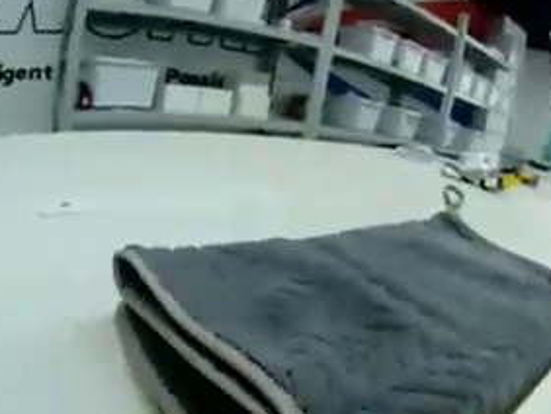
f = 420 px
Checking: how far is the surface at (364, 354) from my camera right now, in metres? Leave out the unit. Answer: 0.162
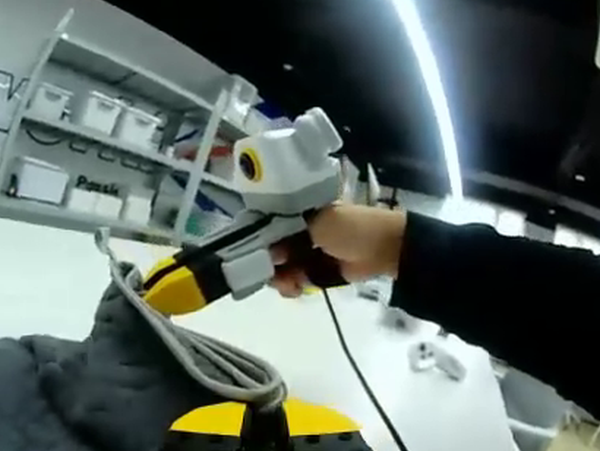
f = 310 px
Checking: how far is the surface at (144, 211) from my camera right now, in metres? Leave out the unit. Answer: 2.418
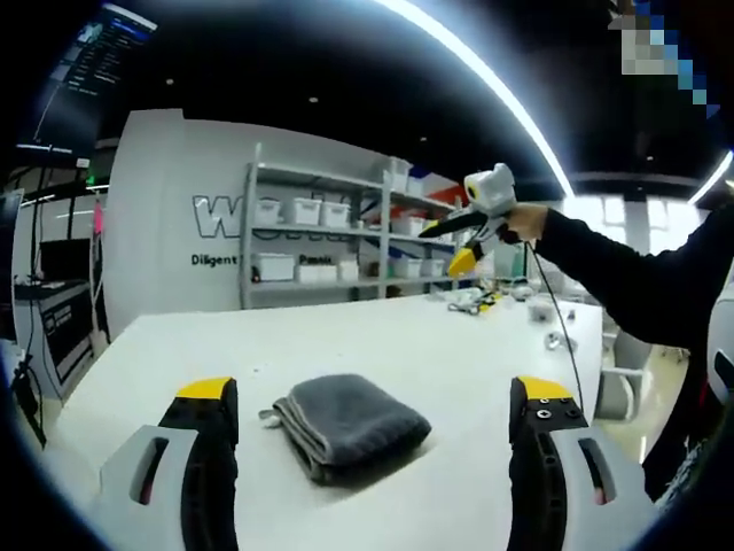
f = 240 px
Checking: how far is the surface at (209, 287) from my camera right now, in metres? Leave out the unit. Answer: 2.233
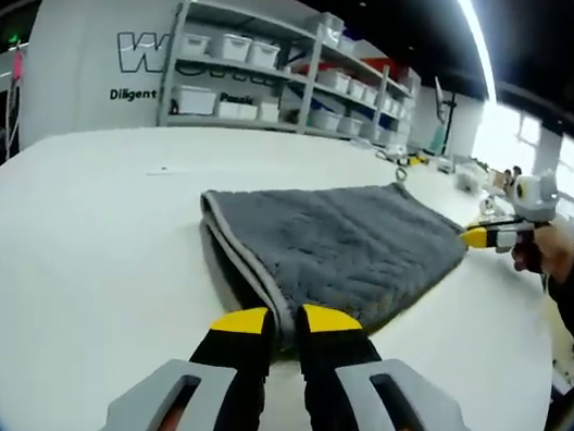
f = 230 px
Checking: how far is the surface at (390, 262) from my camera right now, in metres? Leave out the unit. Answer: 0.181
